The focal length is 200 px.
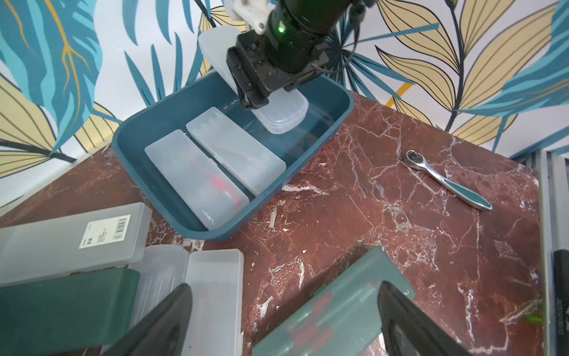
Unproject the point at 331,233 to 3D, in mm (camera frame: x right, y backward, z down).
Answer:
(73, -307, 82)

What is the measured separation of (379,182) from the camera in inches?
14.07

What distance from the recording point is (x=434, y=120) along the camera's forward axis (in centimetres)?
48.8

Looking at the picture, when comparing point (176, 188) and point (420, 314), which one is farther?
point (176, 188)

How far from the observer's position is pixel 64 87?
1.088ft

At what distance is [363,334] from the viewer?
228mm

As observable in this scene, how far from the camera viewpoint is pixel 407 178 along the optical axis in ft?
1.195

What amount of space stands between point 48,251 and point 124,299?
4.93 inches

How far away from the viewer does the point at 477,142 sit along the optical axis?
467 mm

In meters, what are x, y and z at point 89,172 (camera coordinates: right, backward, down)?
(-0.343, -0.350, -0.007)

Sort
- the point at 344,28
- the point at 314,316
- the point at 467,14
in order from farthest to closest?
the point at 344,28 > the point at 467,14 > the point at 314,316

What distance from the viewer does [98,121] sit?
0.391 m

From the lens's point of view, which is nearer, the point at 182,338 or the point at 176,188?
the point at 182,338

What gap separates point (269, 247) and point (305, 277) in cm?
6.4

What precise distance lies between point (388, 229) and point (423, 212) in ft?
0.232

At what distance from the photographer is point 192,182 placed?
1.038 ft

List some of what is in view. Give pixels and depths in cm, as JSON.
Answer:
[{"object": "box", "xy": [338, 122], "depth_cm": 32.7}, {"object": "dark green case", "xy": [333, 307], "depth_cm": 23.7}, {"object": "ratchet wrench", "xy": [443, 178], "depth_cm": 35.5}, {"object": "frosted case", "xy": [215, 293], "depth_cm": 24.5}]

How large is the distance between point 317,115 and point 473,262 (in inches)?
13.61
